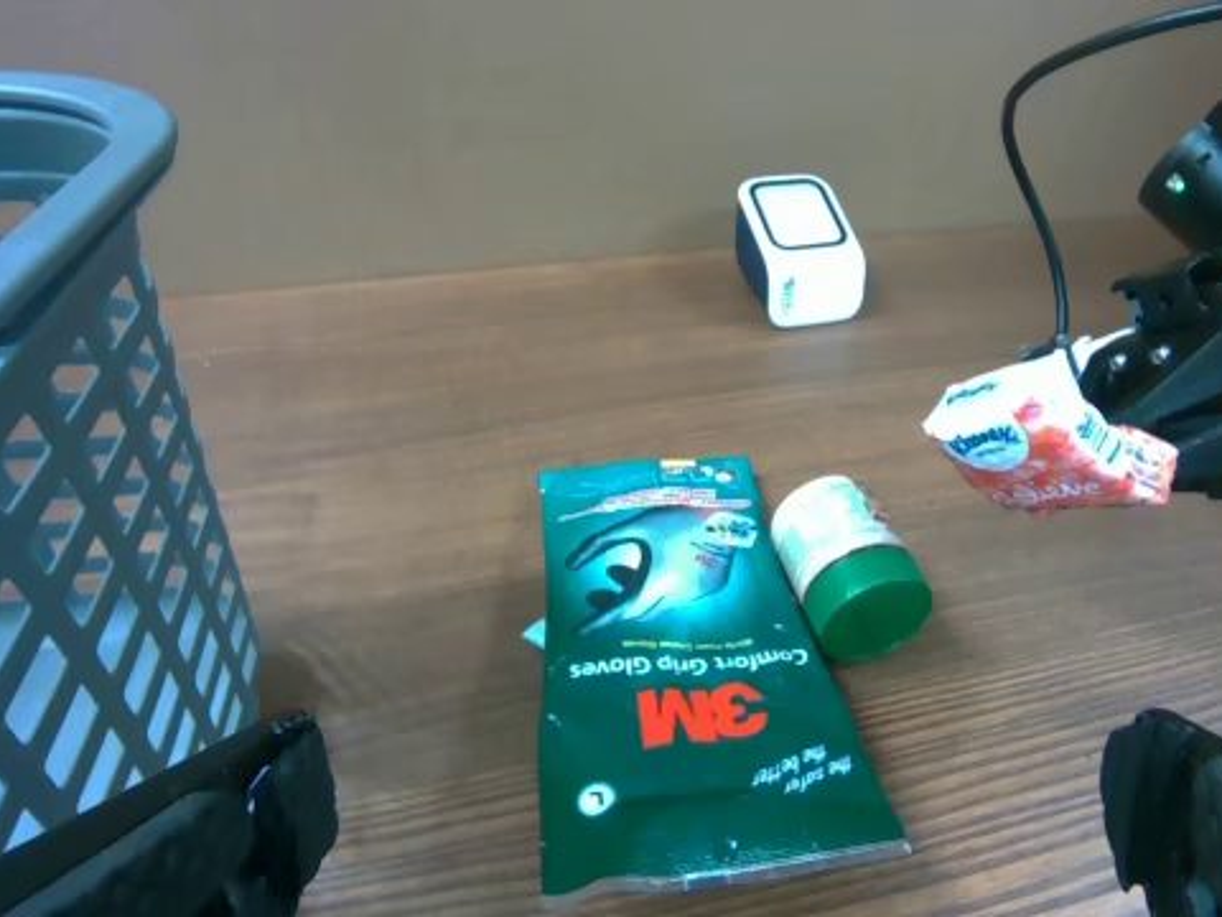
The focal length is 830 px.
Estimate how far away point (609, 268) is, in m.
0.77
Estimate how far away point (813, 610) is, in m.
0.43
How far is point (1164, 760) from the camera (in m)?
0.09
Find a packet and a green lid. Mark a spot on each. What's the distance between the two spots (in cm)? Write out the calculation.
Packet: at (709, 775), depth ≈ 34.0 cm
Green lid: at (866, 602), depth ≈ 42.1 cm
Gap in the image plane ≈ 9.7 cm
Depth gap = 42.1 - 34.0 = 8.1 cm
Total distance = √(gap in the image plane² + depth gap²) = √(9.7² + 8.1²) = 12.6 cm
